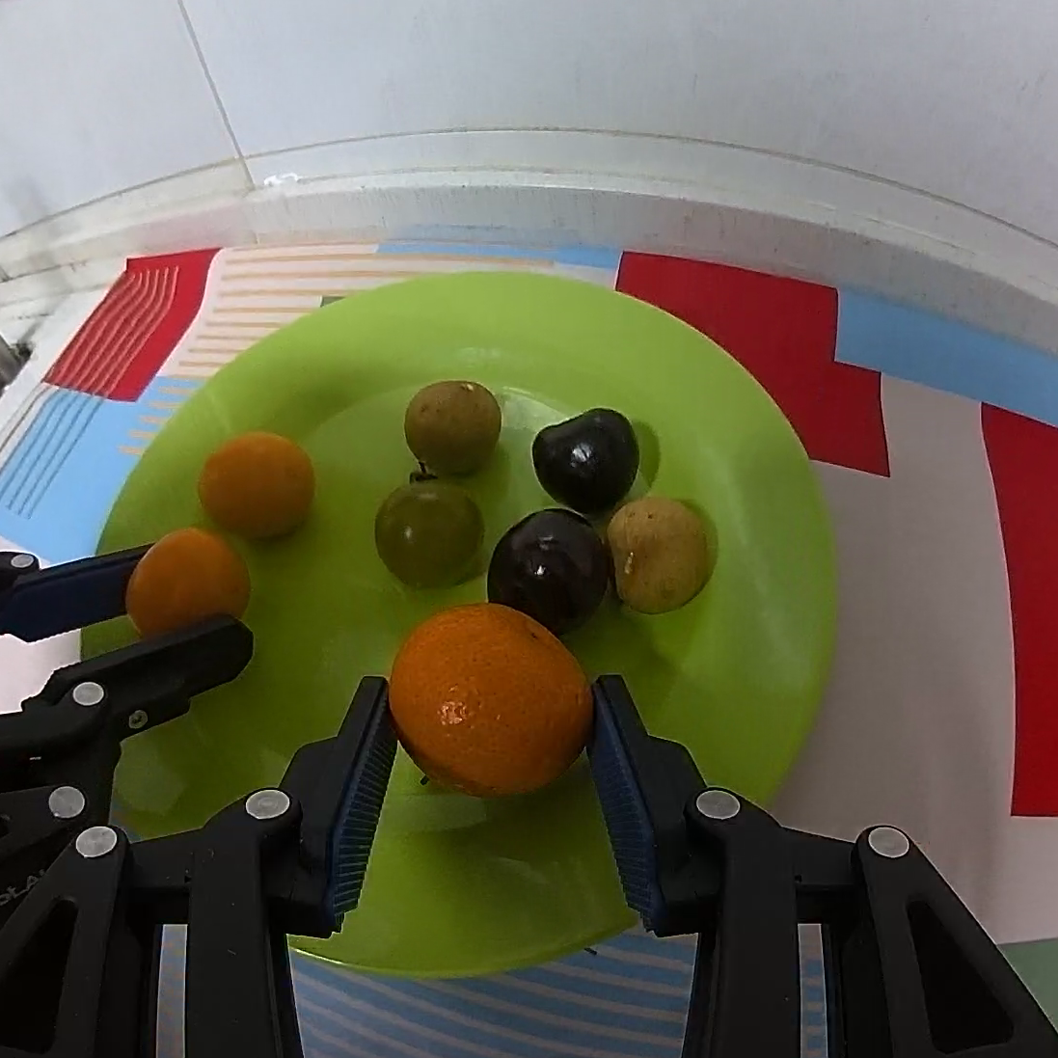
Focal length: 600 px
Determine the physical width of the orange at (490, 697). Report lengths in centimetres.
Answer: 3.8
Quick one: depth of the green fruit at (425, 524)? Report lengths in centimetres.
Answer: 14.8
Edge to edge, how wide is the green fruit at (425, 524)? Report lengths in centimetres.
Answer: 2.8
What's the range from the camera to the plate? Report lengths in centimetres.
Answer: 11.2
